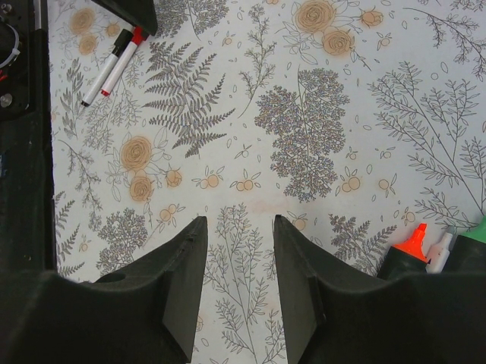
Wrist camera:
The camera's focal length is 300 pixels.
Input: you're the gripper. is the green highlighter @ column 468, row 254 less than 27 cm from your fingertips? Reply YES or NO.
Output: YES
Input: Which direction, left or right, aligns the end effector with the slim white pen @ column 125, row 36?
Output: left
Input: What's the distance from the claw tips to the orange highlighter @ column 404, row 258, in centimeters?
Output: 14.9 cm
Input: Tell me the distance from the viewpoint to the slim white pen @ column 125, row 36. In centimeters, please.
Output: 34.8 cm
